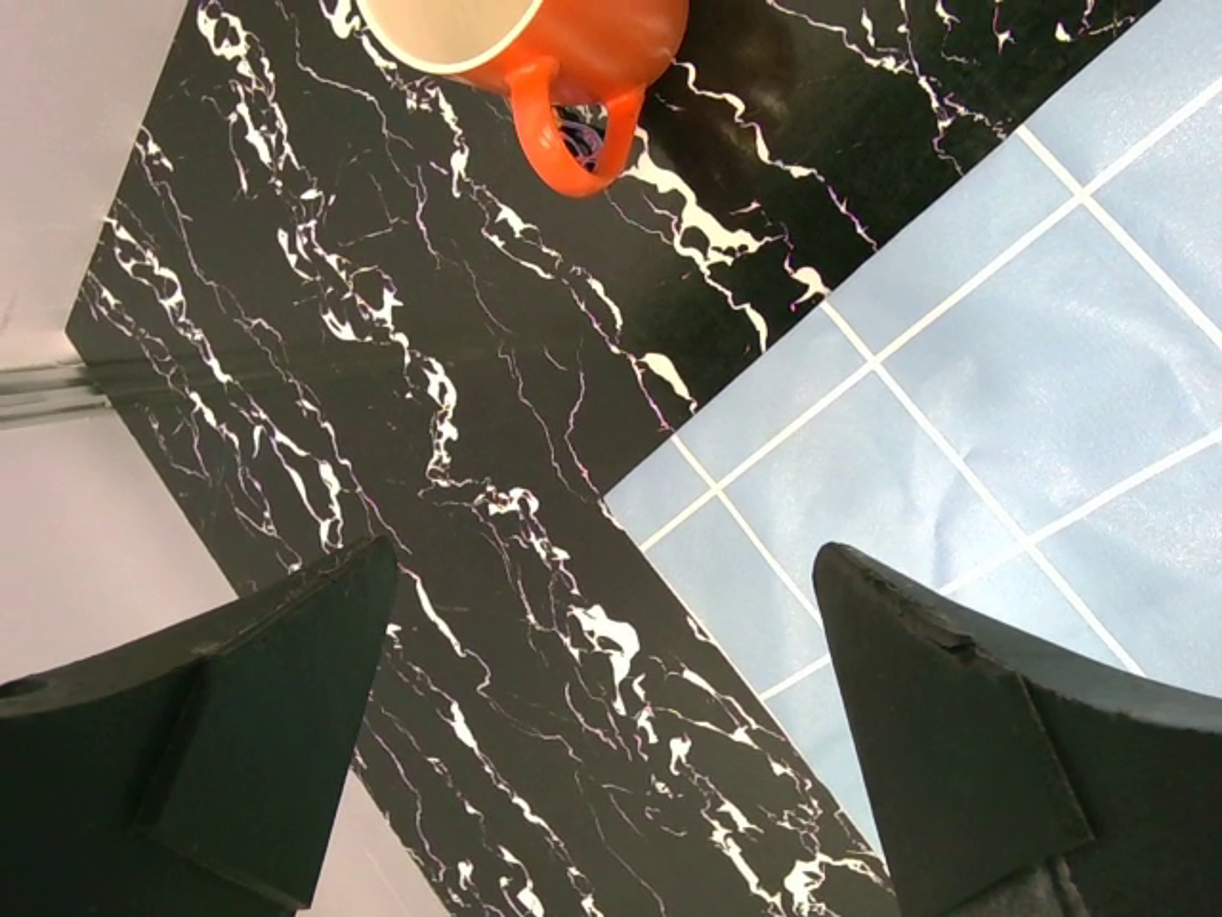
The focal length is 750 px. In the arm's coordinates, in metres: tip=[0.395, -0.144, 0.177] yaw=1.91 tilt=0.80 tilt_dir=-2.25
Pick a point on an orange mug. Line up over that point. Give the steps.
Orange mug: at (545, 52)
Where the gripper would land: (808, 441)
Gap right in the picture ≈ -0.062 m
Gap up in the picture ≈ 0.123 m
Picture right, in the arm's axes = (cos(yaw), sin(yaw)) = (cos(1.91), sin(1.91)) = (-0.333, 0.943)
Picture up, in the arm's axes = (-sin(yaw), cos(yaw)) = (-0.943, -0.333)
Move = gap right × picture right + gap up × picture up = -0.062 × (-0.333, 0.943) + 0.123 × (-0.943, -0.333) = (-0.095, -0.099) m
Target = tip + move = (0.395, -0.144) + (-0.095, -0.099) = (0.300, -0.243) m
Length of the move = √((-0.095)² + (-0.099)²) = 0.137 m
Lined up before the move (within 0.02 m)? 0.137 ≥ 0.02, so no
